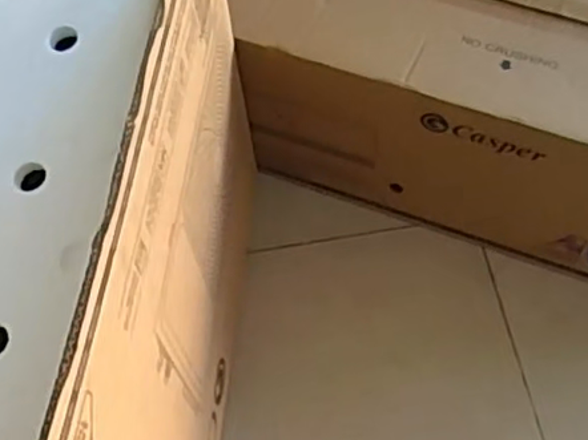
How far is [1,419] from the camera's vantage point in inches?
18.68

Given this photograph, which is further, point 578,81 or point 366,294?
point 366,294

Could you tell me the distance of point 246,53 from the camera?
83.7 centimetres

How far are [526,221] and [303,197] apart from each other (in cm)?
31.4

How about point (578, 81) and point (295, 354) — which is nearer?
point (578, 81)

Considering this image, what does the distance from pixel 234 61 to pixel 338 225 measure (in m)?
0.292

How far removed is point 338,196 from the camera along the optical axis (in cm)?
101.6

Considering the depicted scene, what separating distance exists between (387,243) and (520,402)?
0.850ft

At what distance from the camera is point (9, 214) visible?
1.674ft

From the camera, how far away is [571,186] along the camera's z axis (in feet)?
2.572

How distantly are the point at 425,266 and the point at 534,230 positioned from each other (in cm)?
15.3

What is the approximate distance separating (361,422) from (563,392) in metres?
0.243

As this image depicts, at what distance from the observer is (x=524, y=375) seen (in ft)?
2.896

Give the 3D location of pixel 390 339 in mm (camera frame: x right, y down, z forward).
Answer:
(122, 149, 938)

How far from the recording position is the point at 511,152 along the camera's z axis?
2.539 feet

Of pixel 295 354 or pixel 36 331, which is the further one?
pixel 295 354

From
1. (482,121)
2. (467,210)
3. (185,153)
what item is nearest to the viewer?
(185,153)

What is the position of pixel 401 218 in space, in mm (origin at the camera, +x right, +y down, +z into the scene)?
(146, -2, 998)

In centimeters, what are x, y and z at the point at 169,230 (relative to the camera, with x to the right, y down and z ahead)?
(-9.4, 0.7, 59.4)

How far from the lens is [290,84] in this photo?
2.782 feet

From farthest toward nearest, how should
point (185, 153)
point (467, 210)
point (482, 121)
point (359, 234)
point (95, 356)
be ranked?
point (359, 234) > point (467, 210) > point (482, 121) > point (185, 153) > point (95, 356)

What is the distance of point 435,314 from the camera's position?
937 millimetres

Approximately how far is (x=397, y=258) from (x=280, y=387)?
218mm
